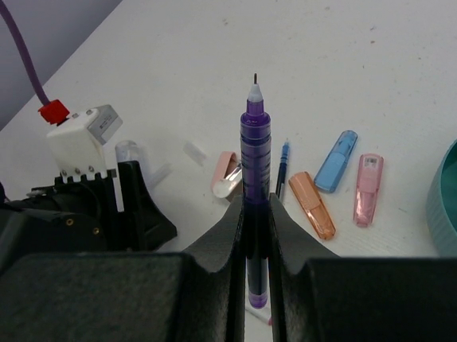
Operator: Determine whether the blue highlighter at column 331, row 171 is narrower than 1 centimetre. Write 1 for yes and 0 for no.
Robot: 0
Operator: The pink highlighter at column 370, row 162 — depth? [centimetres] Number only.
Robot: 36.2
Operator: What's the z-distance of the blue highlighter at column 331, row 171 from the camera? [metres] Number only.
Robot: 0.370
